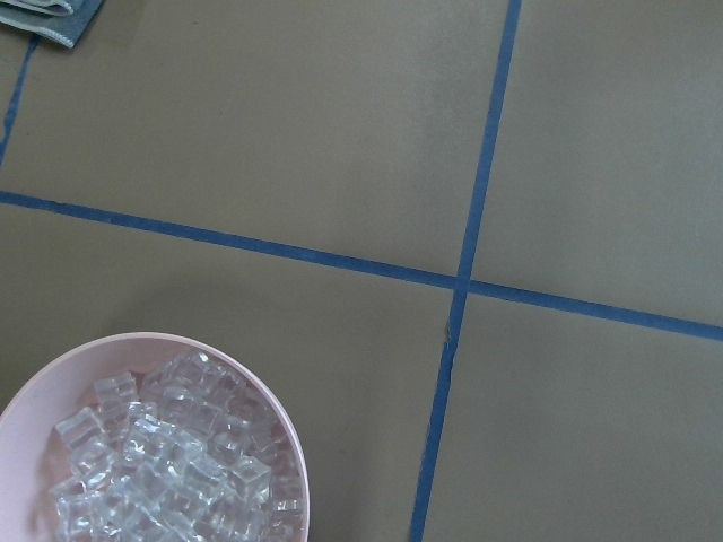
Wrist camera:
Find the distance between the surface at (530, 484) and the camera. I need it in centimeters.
37.7 cm.
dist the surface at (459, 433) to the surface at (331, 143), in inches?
9.7 in.
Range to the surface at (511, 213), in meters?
0.406 m.
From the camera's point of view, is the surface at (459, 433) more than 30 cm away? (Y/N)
Y.
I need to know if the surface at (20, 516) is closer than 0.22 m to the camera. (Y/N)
N.
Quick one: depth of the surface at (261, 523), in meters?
0.331 m.
